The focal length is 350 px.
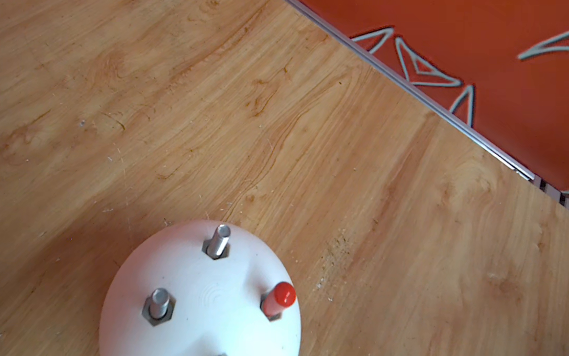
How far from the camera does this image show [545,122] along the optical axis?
1.727ft

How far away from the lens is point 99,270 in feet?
0.842

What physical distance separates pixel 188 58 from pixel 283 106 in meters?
0.118

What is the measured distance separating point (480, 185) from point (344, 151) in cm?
17.6

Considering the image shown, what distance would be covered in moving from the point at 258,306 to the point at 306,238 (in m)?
0.167

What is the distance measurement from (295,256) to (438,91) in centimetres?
38.2

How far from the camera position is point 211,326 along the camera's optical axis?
159 mm

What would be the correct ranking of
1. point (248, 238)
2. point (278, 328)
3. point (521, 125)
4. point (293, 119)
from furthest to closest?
point (521, 125) > point (293, 119) > point (248, 238) > point (278, 328)

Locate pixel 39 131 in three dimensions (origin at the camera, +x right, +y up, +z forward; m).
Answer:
(-0.217, 0.039, 0.290)

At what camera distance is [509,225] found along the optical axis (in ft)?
1.425

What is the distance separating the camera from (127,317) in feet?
0.537

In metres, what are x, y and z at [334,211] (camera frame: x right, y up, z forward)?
(0.048, -0.031, 0.361)

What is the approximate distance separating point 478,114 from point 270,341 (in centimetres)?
51.4

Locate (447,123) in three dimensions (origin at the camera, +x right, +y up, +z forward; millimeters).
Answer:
(206, 64, 485)

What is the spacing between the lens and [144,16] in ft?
1.299

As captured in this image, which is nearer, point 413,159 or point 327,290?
point 327,290

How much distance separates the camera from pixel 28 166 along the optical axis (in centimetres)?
27.3

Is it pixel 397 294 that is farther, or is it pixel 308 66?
pixel 308 66

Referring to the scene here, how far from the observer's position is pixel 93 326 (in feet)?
0.782

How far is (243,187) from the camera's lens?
0.337 m

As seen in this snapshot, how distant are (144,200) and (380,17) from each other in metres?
0.432

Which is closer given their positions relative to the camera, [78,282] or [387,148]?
[78,282]

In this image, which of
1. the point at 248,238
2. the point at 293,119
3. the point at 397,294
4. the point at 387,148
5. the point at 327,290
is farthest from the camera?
the point at 387,148
